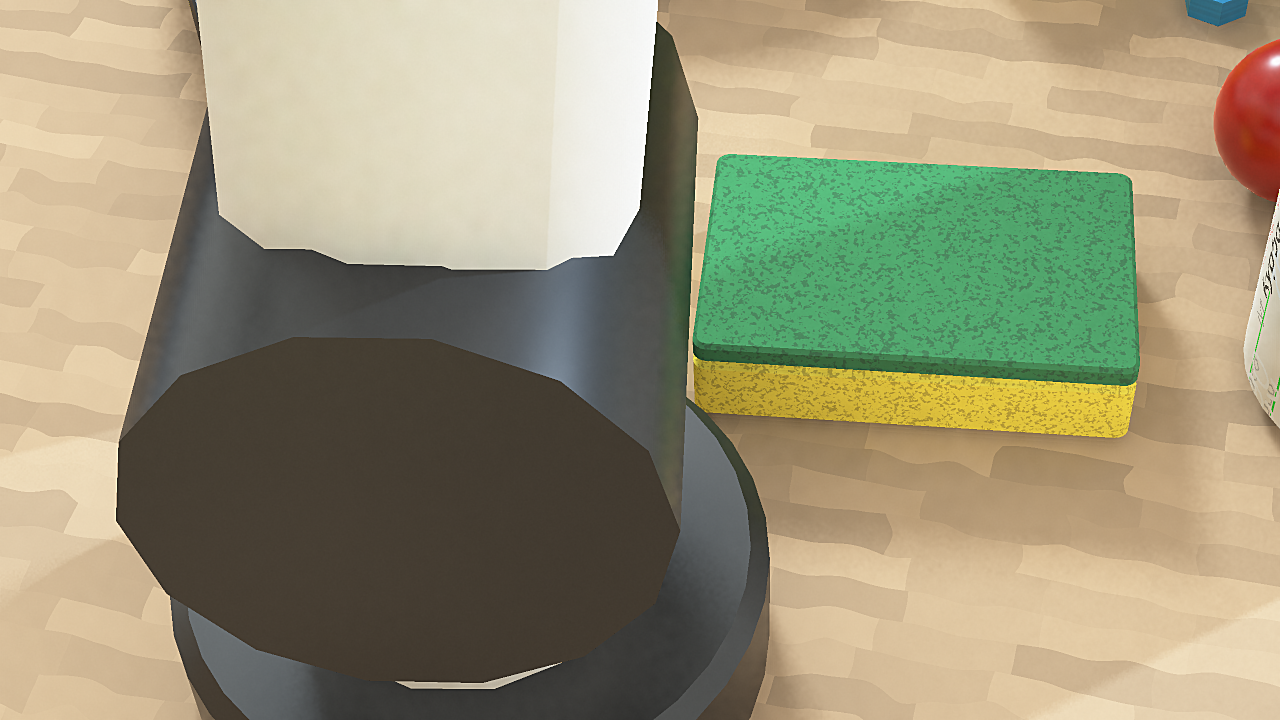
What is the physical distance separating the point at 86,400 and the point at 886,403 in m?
0.196

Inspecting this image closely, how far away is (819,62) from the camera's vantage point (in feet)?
2.049

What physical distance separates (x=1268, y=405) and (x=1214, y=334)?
33 mm

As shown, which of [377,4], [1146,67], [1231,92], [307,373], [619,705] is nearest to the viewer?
[377,4]

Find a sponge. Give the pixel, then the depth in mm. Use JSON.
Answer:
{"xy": [919, 295], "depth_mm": 528}

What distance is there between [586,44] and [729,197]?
21.8 centimetres

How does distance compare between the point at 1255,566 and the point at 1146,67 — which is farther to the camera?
the point at 1146,67

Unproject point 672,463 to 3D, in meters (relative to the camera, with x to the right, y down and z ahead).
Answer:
(0.006, 0.018, 0.381)

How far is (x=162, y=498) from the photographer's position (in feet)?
1.246

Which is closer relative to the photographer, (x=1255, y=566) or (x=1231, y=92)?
(x=1255, y=566)

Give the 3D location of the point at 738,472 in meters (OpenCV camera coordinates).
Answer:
(0.021, 0.024, 0.483)

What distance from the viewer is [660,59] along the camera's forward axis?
16.78 inches

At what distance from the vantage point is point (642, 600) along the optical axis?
1.296ft

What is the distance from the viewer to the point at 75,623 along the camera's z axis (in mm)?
505

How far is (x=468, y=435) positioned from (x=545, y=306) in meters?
0.025

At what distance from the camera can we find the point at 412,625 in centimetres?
40.4

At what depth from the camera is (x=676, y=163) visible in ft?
1.381

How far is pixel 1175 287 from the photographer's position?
561mm
